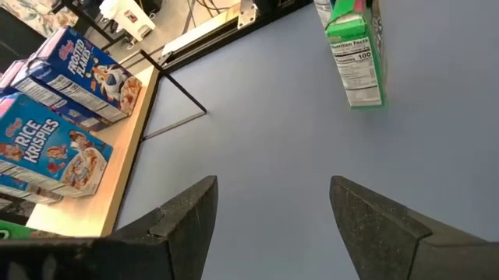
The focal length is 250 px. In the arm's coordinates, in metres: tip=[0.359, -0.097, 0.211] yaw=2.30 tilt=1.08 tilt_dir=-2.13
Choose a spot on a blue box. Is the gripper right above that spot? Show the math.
Blue box: pixel (76, 69)
Spot straight below the gripper: (358, 273)
Offset right in the picture ≈ -0.256 m
Offset up in the picture ≈ 0.221 m
Picture right, in the arm's axes = (cos(yaw), sin(yaw)) = (cos(2.30), sin(2.30)) = (-0.666, 0.746)
Picture up, in the arm's axes = (-sin(yaw), cos(yaw)) = (-0.746, -0.666)
Move = offset right × picture right + offset up × picture up = -0.256 × (-0.666, 0.746) + 0.221 × (-0.746, -0.666) = (0.006, -0.338) m
Goal = tip + move = (0.359, -0.097) + (0.006, -0.338) = (0.365, -0.435) m
Distance to move = √(0.006² + (-0.338)²) = 0.338 m
Lined up (within 0.02 m)? 0.338 ≥ 0.02, so no
